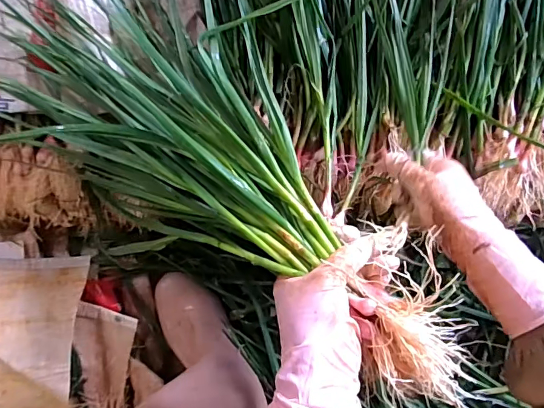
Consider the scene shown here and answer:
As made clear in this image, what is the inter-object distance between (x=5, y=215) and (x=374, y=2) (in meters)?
0.543

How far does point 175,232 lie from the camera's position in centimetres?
44.2

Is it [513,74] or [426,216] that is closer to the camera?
[426,216]

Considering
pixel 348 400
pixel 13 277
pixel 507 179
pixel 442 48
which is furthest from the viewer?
pixel 13 277

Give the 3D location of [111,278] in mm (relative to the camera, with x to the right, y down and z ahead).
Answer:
(-234, 109, 688)

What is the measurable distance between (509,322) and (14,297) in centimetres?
59.1

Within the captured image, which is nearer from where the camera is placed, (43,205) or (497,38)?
(497,38)

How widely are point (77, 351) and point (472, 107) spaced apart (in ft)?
2.004

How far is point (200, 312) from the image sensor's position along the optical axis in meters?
0.631

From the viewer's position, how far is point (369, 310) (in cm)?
35.3

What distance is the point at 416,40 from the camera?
49.4 centimetres

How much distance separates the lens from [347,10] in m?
0.489

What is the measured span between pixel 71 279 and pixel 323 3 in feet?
1.618

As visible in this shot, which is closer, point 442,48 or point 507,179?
point 442,48

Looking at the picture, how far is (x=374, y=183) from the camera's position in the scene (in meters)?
0.505

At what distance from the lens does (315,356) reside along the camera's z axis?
320 millimetres

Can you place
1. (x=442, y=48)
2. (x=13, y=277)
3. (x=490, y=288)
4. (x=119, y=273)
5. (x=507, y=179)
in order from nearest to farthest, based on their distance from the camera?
(x=490, y=288) < (x=442, y=48) < (x=507, y=179) < (x=13, y=277) < (x=119, y=273)

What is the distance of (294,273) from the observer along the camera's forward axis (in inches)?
14.69

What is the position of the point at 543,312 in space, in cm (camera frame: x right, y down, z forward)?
(21.2, 8.5, 33.3)

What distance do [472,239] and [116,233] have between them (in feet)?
1.701

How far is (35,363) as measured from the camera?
0.600m

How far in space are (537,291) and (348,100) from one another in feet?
0.940

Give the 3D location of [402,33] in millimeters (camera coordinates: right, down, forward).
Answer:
(148, -193, 486)
